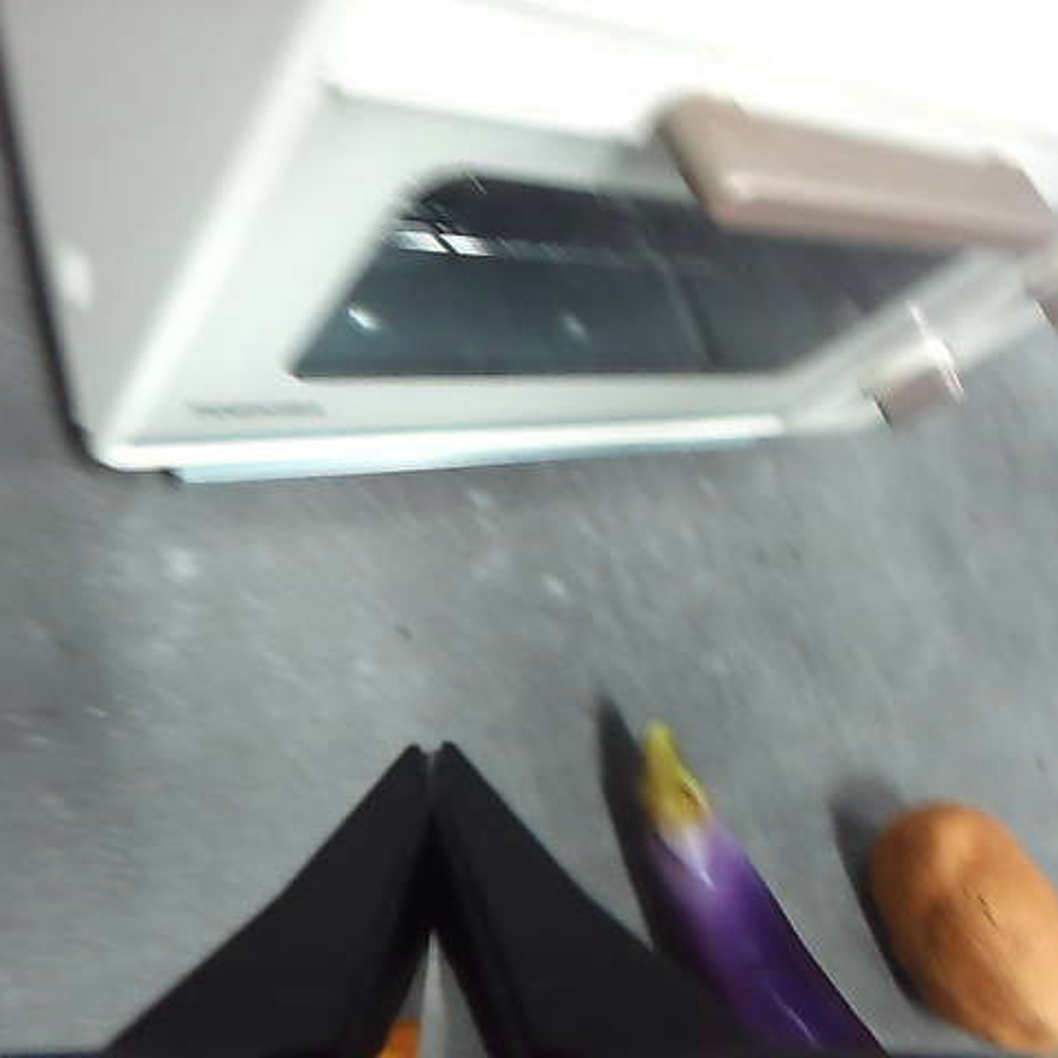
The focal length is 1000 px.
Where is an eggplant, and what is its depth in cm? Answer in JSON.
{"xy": [726, 904], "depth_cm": 34.1}
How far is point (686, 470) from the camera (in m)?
0.453
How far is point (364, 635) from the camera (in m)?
0.338
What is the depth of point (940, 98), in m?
0.237
